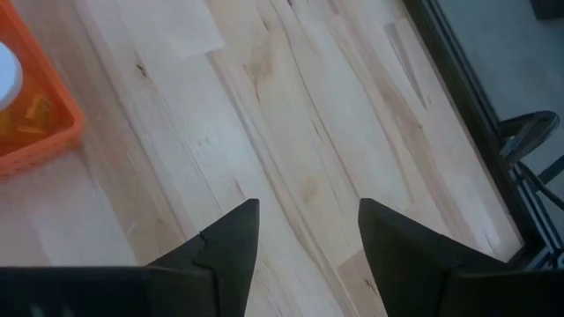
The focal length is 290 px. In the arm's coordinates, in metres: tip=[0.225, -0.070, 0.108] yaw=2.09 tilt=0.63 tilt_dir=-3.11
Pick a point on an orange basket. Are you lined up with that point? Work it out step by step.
Orange basket: pixel (20, 158)
Where the gripper would land if it went straight down: (244, 210)
Gap right in the image ≈ -0.125 m
Gap up in the image ≈ 0.024 m
Image right, in the arm's axes = (cos(yaw), sin(yaw)) = (cos(2.09), sin(2.09)) = (-0.496, 0.868)
Image up, in the arm's axes = (-sin(yaw), cos(yaw)) = (-0.868, -0.496)
Move = gap right × image right + gap up × image up = -0.125 × (-0.496, 0.868) + 0.024 × (-0.868, -0.496) = (0.041, -0.120) m
New position = tip + move = (0.225, -0.070) + (0.041, -0.120) = (0.266, -0.190) m
Distance to move = √(0.041² + (-0.120)²) = 0.127 m
Lined up (within 0.02 m)? 0.127 ≥ 0.02, so no
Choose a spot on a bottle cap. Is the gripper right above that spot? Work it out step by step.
Bottle cap: pixel (11, 67)
Where the gripper would land if it went straight down: (244, 210)
Gap right in the image ≈ -0.128 m
Gap up in the image ≈ 0.065 m
Image right, in the arm's axes = (cos(yaw), sin(yaw)) = (cos(2.09), sin(2.09)) = (-0.496, 0.868)
Image up, in the arm's axes = (-sin(yaw), cos(yaw)) = (-0.868, -0.496)
Move = gap right × image right + gap up × image up = -0.128 × (-0.496, 0.868) + 0.065 × (-0.868, -0.496) = (0.007, -0.143) m
New position = tip + move = (0.225, -0.070) + (0.007, -0.143) = (0.232, -0.213) m
Distance to move = √(0.007² + (-0.143)²) = 0.143 m
Lined up (within 0.02 m)? 0.143 ≥ 0.02, so no
